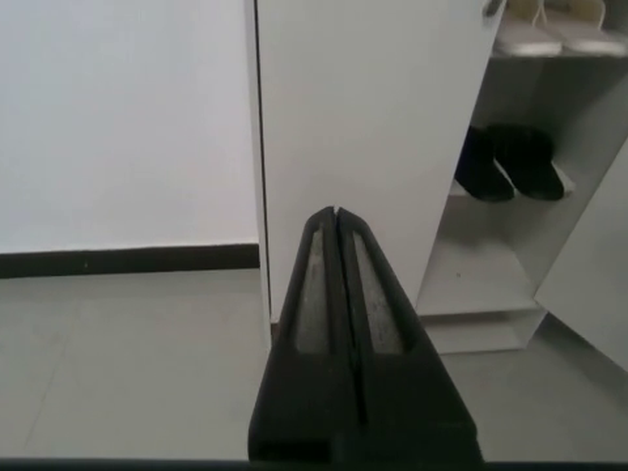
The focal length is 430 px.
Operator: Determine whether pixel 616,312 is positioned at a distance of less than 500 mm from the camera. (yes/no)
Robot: no
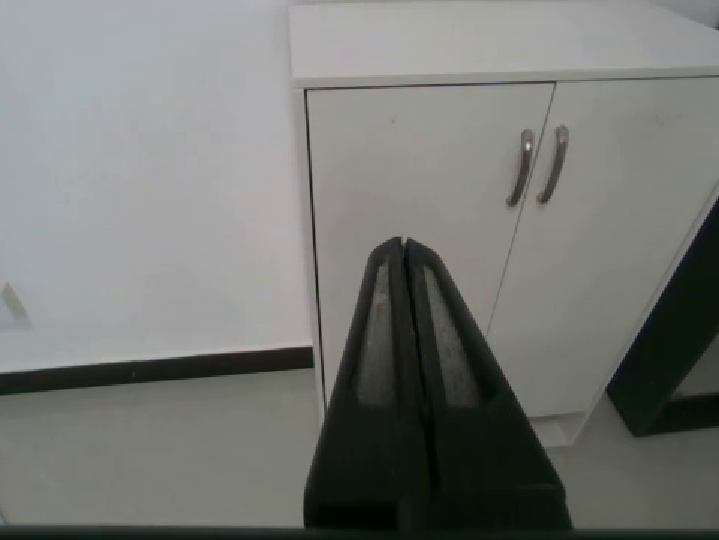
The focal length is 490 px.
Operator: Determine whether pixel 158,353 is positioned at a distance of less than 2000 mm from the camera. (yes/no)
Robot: yes
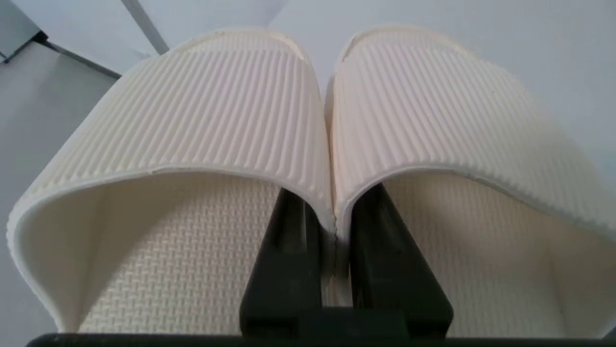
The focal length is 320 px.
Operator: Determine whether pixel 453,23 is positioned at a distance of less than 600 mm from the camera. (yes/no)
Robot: yes
